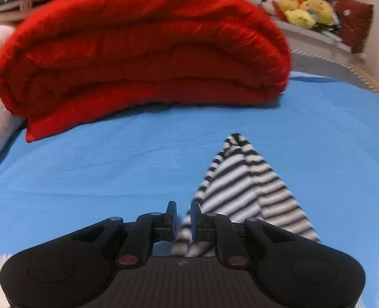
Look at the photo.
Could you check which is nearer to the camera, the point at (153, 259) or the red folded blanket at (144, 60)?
the point at (153, 259)
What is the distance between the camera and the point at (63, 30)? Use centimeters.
15.8 centimeters
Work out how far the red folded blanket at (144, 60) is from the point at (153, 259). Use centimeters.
24.7 centimeters
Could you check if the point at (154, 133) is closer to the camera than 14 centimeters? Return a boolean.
false
